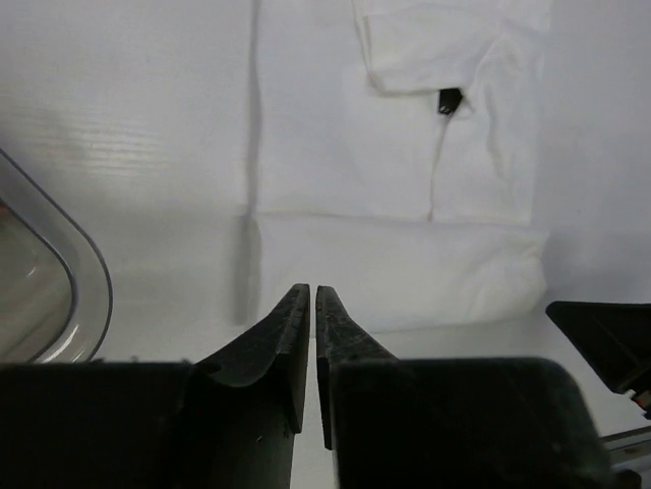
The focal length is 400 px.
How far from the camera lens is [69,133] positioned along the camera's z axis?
21.7 cm

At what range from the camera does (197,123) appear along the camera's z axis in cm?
24.1

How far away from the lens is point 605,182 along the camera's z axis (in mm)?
379

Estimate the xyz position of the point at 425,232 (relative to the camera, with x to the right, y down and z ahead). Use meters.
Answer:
(0.075, -0.013, 0.306)

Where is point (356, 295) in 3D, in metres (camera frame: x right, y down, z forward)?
(0.021, 0.033, 0.291)

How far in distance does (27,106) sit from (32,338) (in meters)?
0.13

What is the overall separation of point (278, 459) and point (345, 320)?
0.04m

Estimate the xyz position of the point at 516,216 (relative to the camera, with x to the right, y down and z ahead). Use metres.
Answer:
(0.160, -0.029, 0.338)

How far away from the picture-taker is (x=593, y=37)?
0.35 m

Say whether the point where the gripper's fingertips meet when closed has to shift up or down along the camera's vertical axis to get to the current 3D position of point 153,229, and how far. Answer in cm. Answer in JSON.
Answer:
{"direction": "up", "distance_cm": 2.9}

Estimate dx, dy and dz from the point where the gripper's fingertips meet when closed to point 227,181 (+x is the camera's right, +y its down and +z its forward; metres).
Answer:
(-0.058, -0.059, 0.102)

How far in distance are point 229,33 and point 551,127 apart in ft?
0.91

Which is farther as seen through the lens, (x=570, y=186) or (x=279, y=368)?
(x=570, y=186)

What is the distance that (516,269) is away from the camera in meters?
0.35

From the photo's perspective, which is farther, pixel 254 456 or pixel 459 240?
pixel 459 240

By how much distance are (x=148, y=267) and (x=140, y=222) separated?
27 millimetres

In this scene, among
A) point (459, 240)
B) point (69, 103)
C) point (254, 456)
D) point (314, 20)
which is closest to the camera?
point (254, 456)

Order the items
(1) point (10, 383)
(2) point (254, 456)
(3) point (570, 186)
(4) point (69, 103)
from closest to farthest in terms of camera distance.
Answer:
1. (1) point (10, 383)
2. (2) point (254, 456)
3. (4) point (69, 103)
4. (3) point (570, 186)

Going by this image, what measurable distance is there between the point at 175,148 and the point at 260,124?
0.179 ft

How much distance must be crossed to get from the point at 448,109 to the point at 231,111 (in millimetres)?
158

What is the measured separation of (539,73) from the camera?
0.33 m

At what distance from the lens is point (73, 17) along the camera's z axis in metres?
0.21

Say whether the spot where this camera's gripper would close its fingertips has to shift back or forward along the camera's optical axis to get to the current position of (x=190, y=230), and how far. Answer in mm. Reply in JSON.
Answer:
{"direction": "forward", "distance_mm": 98}

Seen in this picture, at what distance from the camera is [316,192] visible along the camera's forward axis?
0.894 feet

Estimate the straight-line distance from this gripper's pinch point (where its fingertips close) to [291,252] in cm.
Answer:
12.4

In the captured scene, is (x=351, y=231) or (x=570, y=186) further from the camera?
(x=570, y=186)

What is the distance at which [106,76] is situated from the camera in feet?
0.72
